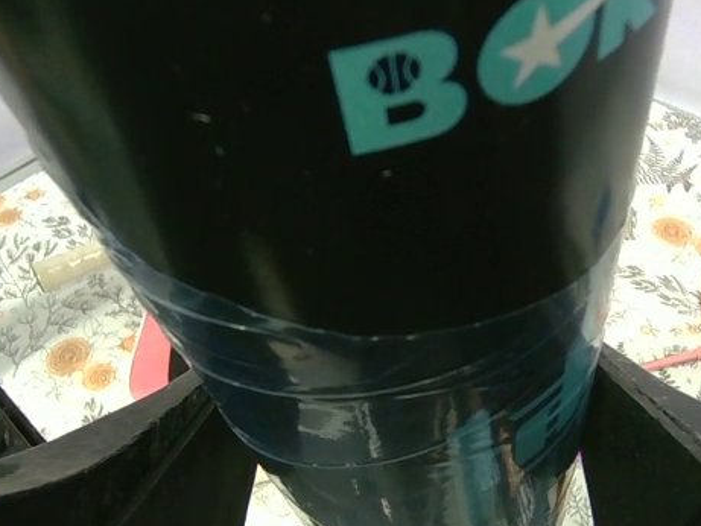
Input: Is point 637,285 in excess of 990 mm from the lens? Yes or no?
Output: No
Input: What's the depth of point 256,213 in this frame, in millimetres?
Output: I'd say 57 mm.
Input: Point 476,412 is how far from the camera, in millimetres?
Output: Maybe 81 mm.
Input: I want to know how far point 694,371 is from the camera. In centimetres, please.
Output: Its depth is about 52 cm.
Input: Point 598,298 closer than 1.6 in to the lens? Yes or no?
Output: No
